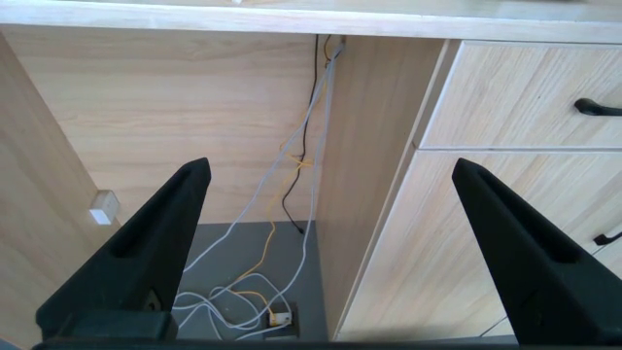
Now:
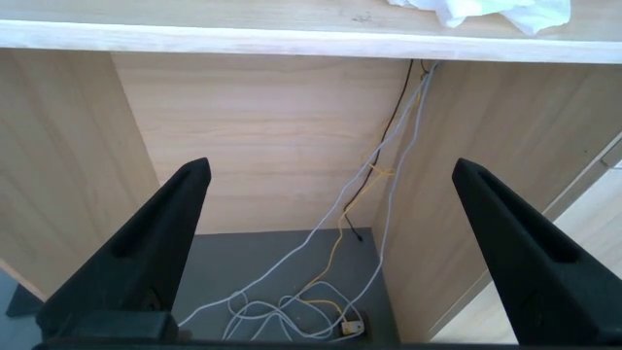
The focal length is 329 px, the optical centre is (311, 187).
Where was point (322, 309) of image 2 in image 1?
[251, 300]
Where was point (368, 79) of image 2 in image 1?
[277, 67]
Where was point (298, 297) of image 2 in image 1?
[230, 289]
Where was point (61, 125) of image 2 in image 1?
out of view
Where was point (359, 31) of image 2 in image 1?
out of view
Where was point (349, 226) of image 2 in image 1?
[288, 219]
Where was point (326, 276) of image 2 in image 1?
[260, 268]
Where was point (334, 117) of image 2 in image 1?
[251, 106]
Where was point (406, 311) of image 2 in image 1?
[330, 304]
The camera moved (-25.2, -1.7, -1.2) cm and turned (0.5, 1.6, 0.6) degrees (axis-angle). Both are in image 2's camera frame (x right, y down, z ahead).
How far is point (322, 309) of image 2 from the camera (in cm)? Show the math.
Same point in image 1: (251, 300)
Lens distortion: small
Without the rotation = (251, 300) rotated by (-0.5, -1.6, -0.6) degrees = (242, 305)
Disparity in x = 242 - 322 = -80 px
Pixels from centre = 242 - 311 = -69 px
Depth = (focal length · move right - pixels from centre · move ahead) / disparity = (329 · (-25.2) - (-69) · (-1.2)) / (-80) = (-8290.8 - 82.8) / (-80) = -8373.6 / (-80) = 104.7 cm
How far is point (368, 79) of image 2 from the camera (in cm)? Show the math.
Same point in image 1: (277, 67)
Lens distortion: small
Without the rotation = (277, 67) rotated by (-0.5, -1.6, -0.6) degrees = (267, 70)
Disparity in x = 267 - 368 = -101 px
Pixels from centre = 267 - 311 = -44 px
Depth = (focal length · move right - pixels from centre · move ahead) / disparity = (329 · (-25.2) - (-44) · (-1.2)) / (-101) = (-8290.8 - 52.8) / (-101) = -8343.6 / (-101) = 82.6 cm
